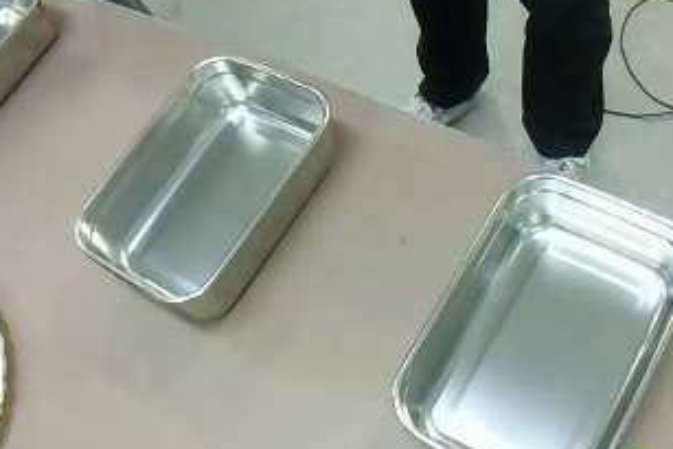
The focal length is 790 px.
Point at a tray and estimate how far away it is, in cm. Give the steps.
Position in the image: (527, 371)
Edges: (454, 280), (644, 386)
Apparent size = √((644 - 454)² + (386 - 280)²) = 218 px
Physical size ≈ 13.5 cm
Depth = focal length × physical size / apparent size = 790 × 13.5 / 218 = 48.9 cm
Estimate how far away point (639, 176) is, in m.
1.516
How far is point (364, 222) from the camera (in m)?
0.562
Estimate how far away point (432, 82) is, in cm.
151.2
